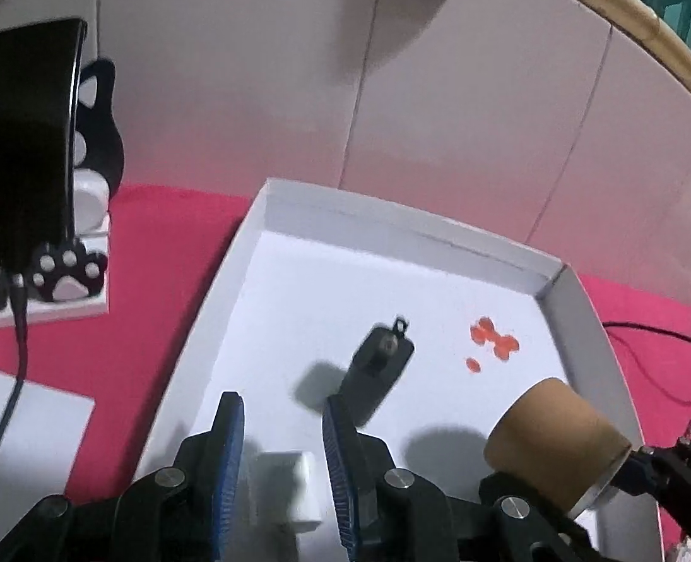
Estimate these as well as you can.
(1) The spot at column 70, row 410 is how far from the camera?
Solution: 14.3 centimetres
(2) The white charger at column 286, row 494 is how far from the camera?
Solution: 12.1 centimetres
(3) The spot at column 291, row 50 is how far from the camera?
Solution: 23.5 centimetres
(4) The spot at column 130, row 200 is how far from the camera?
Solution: 26.8 centimetres
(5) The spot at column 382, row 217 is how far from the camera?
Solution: 27.4 centimetres
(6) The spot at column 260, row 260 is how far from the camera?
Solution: 25.3 centimetres
